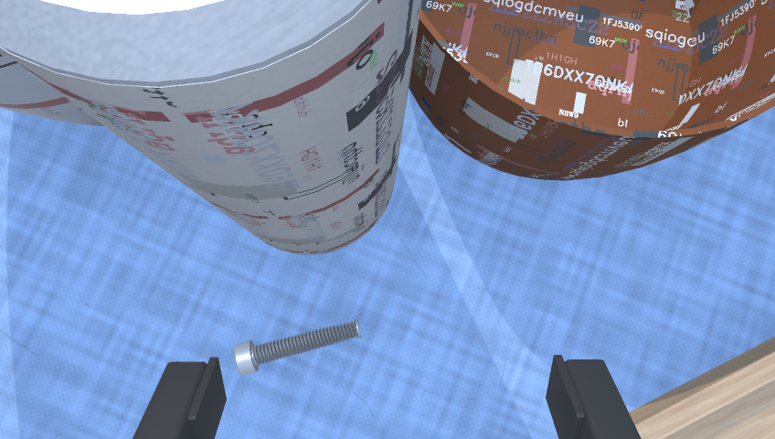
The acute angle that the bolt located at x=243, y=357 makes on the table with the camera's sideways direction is 15 degrees.
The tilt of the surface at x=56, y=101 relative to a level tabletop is 80 degrees.
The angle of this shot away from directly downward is 11 degrees.
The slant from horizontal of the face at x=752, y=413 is 0 degrees.
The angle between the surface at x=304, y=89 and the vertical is 0 degrees.
